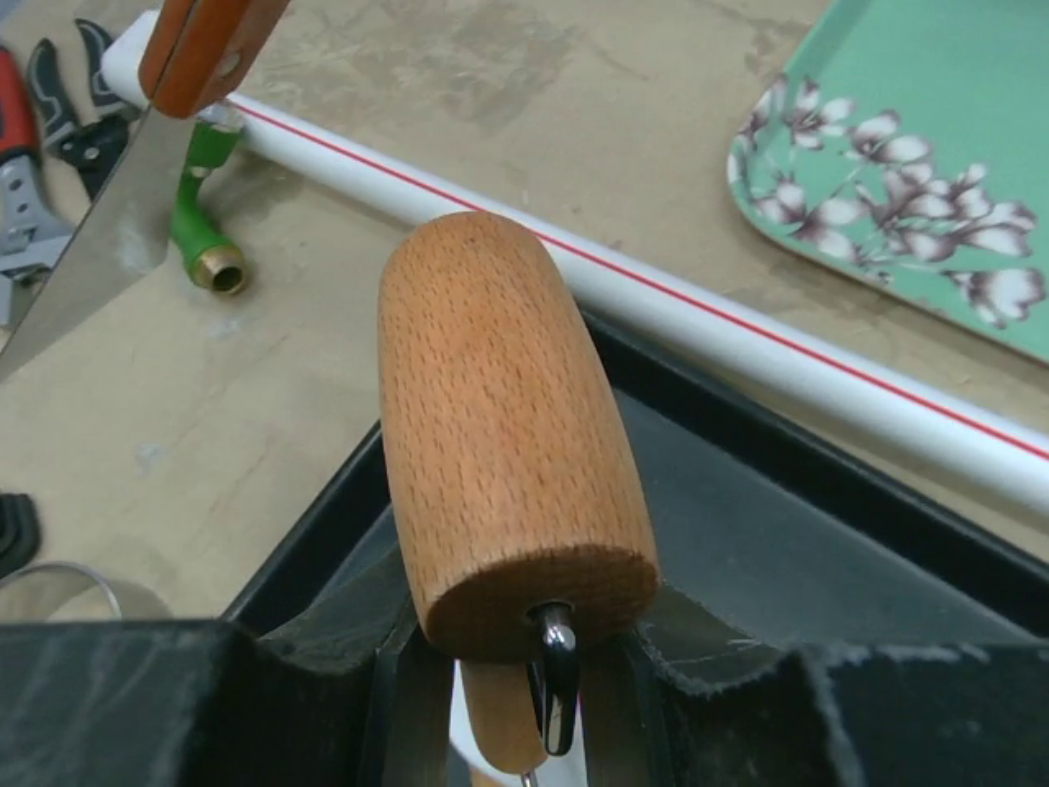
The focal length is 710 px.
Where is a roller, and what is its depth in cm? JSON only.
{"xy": [522, 515], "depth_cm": 6.8}
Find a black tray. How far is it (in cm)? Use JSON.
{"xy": [812, 548], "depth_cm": 25.4}
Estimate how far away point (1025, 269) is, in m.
0.275
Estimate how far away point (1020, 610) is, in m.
0.229
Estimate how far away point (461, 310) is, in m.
0.087
